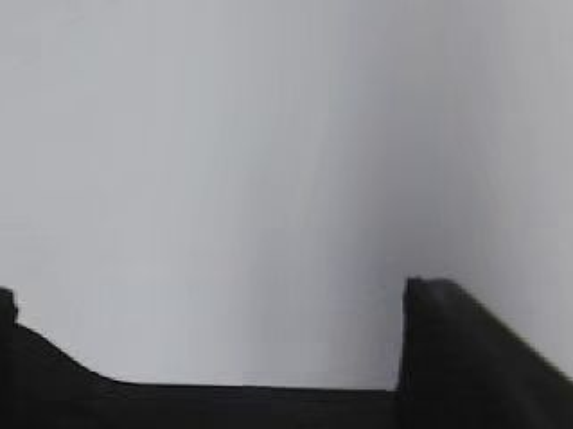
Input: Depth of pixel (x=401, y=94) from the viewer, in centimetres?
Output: 38.6 centimetres
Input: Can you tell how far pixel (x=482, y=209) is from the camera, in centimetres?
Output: 37.5 centimetres
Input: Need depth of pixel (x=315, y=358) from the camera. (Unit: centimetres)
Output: 36.4 centimetres
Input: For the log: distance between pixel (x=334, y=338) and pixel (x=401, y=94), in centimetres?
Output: 10.9 centimetres
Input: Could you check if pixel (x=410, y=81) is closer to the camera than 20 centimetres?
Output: no
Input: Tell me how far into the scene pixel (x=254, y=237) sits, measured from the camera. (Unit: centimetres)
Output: 37.5 centimetres
